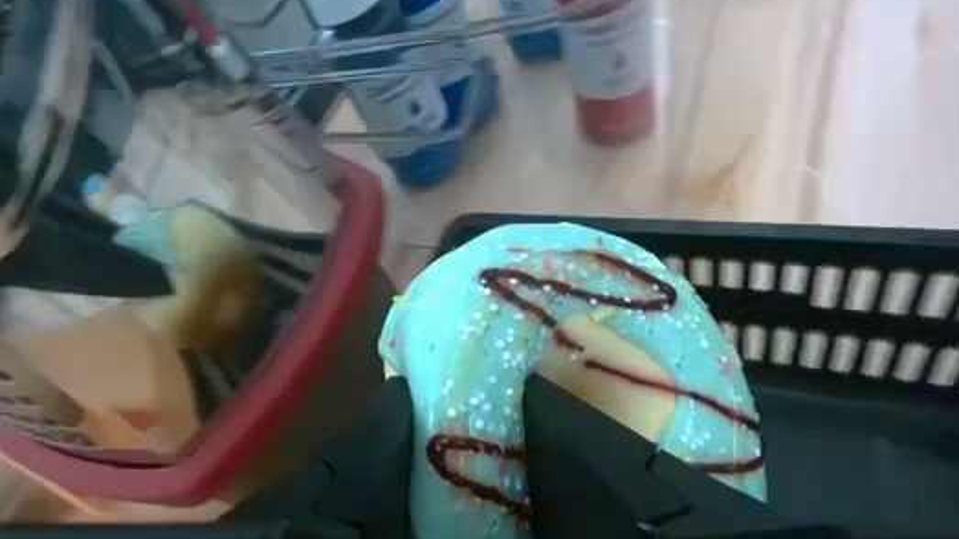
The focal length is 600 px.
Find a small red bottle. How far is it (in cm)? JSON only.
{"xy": [607, 43], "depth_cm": 20.9}
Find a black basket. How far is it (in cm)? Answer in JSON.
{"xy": [853, 307], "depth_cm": 14.3}
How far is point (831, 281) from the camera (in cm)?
14.1
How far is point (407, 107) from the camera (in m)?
0.242
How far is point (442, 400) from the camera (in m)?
0.089
